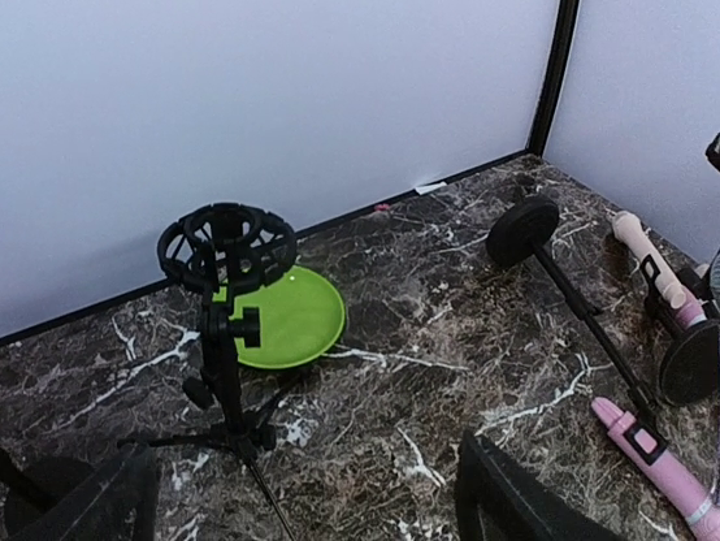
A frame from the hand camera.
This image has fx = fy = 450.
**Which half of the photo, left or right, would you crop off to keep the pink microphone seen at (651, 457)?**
left

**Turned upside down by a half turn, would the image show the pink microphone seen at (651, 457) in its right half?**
no

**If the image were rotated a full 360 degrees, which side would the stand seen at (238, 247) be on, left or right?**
left

